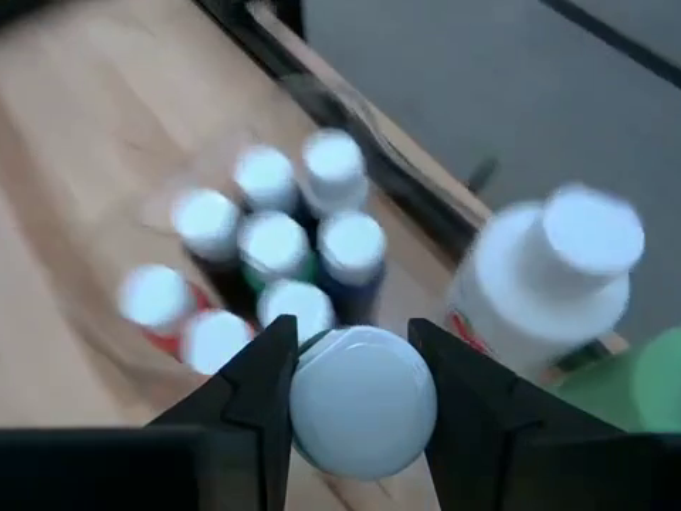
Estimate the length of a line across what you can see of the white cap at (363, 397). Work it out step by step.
True span ≈ 2.6 cm
Edge pixels: (363, 327), (363, 480)
Span in the image = 480 - 327 = 153 px
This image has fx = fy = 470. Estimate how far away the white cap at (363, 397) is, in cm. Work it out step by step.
Distance = focal length * true span / span in the image = 470 * 2.6 / 153 = 8.0 cm
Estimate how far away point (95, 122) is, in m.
0.378
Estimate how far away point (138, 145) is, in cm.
36.6
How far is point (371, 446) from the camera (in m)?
0.080
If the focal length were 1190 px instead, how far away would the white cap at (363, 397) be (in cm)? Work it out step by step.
Distance = focal length * true span / span in the image = 1190 * 2.6 / 153 = 20.2 cm
